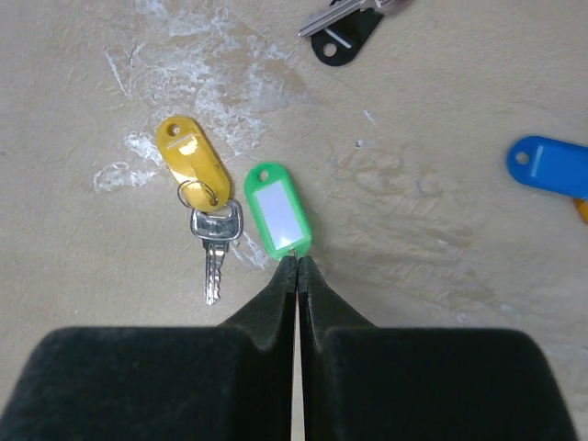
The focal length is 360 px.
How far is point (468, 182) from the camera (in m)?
0.16
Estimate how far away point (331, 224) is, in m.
0.17
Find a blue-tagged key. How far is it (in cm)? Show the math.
Location: (548, 164)
Edge pixels: (544, 189), (555, 139)
Size in the image = sqrt((555 - 544)^2 + (189 - 139)^2) = 51 px
True size: about 2.2 cm
Depth = focal length * true size / size in the image = 360 * 2.2 / 51 = 15.5 cm
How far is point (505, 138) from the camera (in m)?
0.16
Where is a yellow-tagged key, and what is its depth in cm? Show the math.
Location: (185, 147)
Edge pixels: (169, 117), (215, 209)
Size in the image = sqrt((215 - 169)^2 + (209 - 117)^2) = 103 px
True size: about 4.9 cm
Depth = focal length * true size / size in the image = 360 * 4.9 / 103 = 17.1 cm
